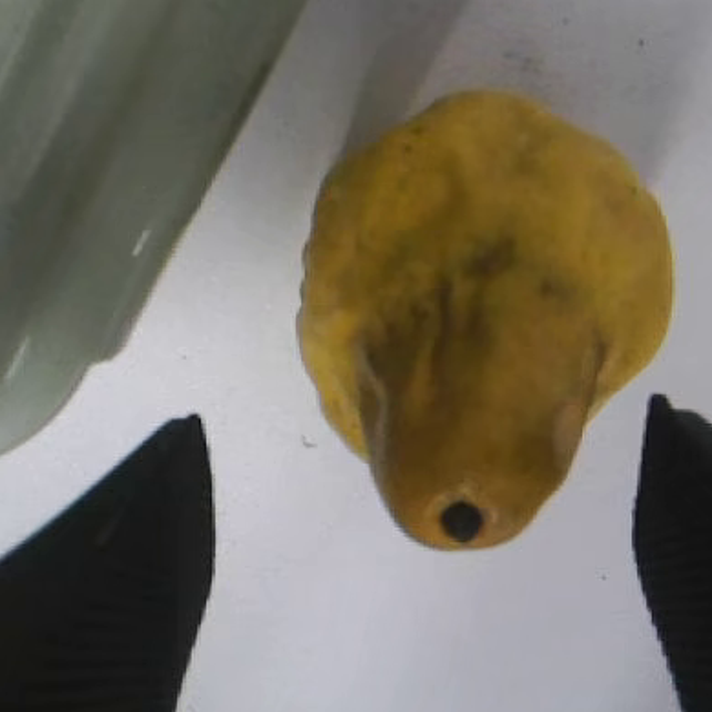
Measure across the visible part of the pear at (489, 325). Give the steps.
Actual span ≈ 6.5 cm
Endpoints: (316, 201), (602, 406)
Apparent span = √((602 − 316)² + (406 − 201)²) = 352 px
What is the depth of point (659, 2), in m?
0.193
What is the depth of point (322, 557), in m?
0.220
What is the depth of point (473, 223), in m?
0.141
